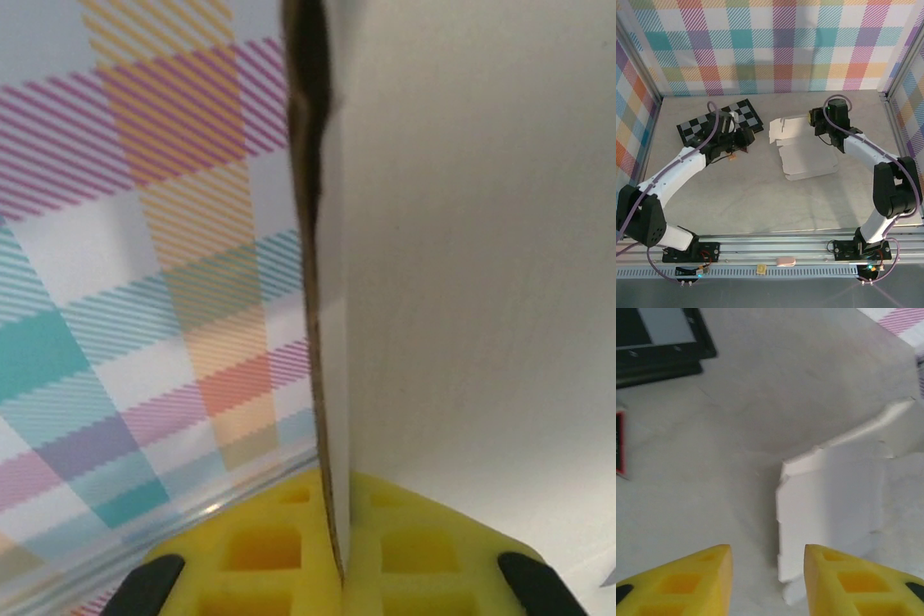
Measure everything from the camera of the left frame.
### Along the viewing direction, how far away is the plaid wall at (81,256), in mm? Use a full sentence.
The camera sees the plaid wall at (81,256) at a depth of 395 millimetres.

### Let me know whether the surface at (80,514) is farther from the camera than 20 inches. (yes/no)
Yes.

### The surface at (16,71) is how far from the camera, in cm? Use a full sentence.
The depth of the surface at (16,71) is 29.2 centimetres.

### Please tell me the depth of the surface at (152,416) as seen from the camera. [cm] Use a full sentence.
The surface at (152,416) is at a depth of 58.5 centimetres.

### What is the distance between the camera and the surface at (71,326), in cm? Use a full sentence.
From the lens, the surface at (71,326) is about 43.9 centimetres away.

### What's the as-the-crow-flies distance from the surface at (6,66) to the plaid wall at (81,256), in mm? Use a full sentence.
The segment joining the surface at (6,66) and the plaid wall at (81,256) has a length of 143 millimetres.

